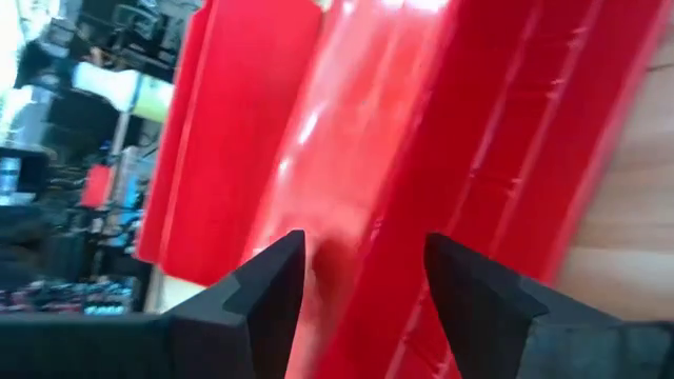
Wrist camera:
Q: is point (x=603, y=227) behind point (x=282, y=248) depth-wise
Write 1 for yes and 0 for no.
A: 1
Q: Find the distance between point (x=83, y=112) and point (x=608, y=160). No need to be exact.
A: 5090 mm
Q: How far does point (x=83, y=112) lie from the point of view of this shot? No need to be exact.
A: 4057 mm
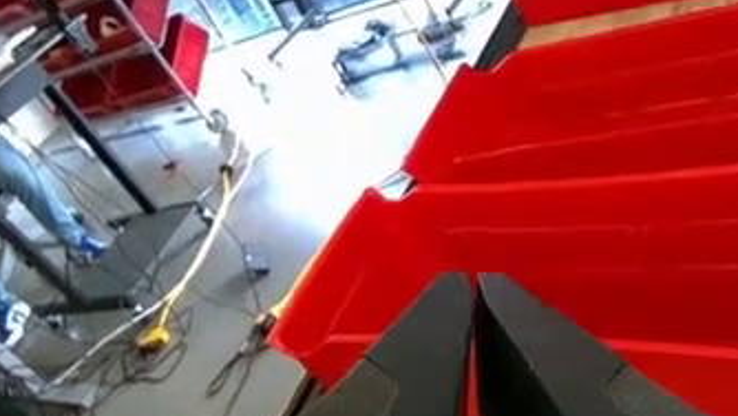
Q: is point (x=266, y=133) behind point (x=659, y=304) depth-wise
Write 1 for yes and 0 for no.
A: 1
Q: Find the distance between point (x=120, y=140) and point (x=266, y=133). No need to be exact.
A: 821 mm
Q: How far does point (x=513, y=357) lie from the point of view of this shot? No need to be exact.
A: 79 mm
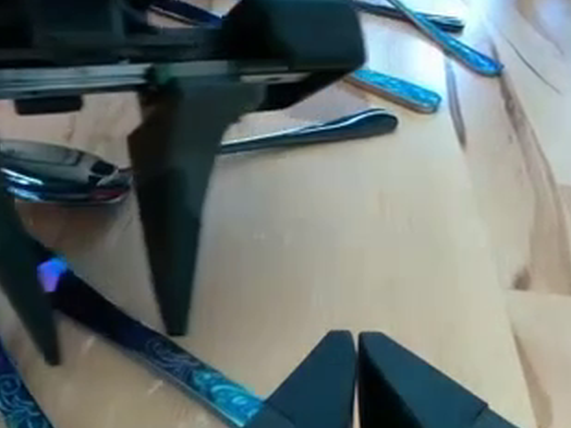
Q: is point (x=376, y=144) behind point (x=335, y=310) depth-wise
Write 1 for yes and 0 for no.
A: 1
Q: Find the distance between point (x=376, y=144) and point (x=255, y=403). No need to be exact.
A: 158 mm
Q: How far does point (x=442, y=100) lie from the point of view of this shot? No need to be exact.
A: 333 mm
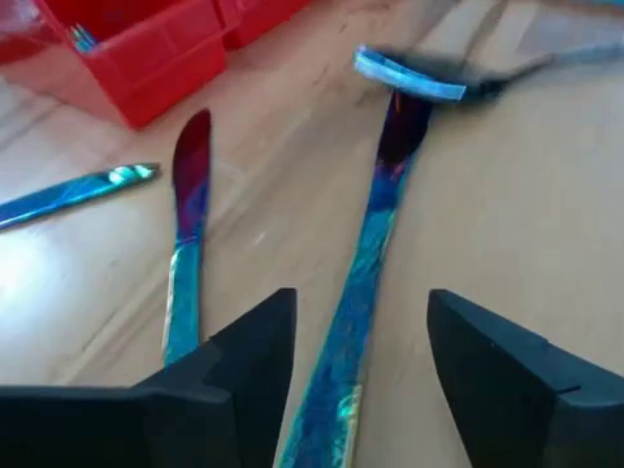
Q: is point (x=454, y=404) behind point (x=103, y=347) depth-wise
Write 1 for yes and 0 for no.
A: 0
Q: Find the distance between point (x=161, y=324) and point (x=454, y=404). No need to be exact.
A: 102 mm
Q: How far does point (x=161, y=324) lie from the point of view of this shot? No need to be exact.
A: 144 mm
